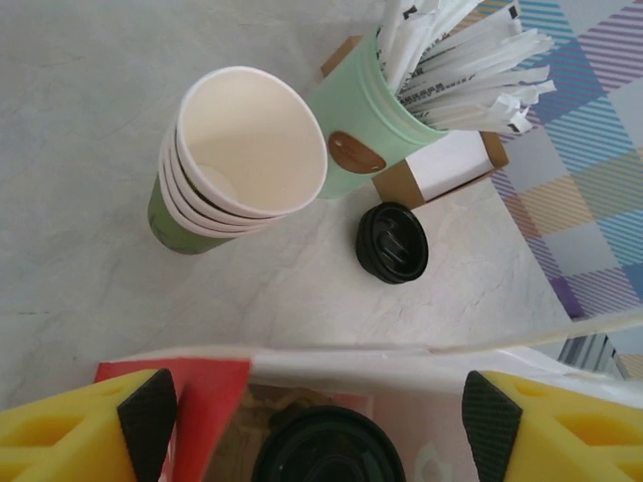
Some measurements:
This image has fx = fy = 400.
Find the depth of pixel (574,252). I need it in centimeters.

~67.0 cm

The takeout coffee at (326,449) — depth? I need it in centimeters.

~22.3 cm

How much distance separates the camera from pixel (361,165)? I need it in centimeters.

~35.8 cm

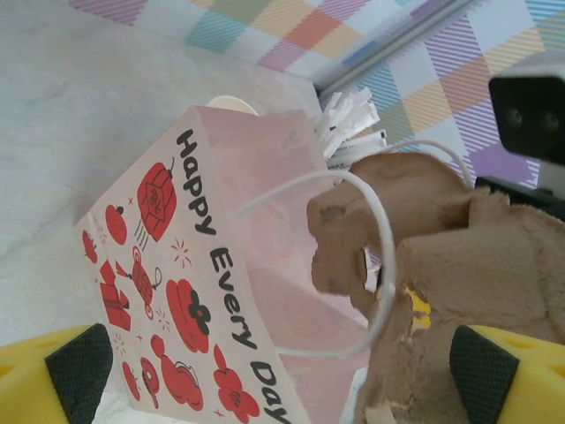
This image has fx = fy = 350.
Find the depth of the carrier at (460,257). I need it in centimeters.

~12.4 cm

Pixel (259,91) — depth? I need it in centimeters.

~69.6 cm

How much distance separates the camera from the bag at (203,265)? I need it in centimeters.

~22.3 cm

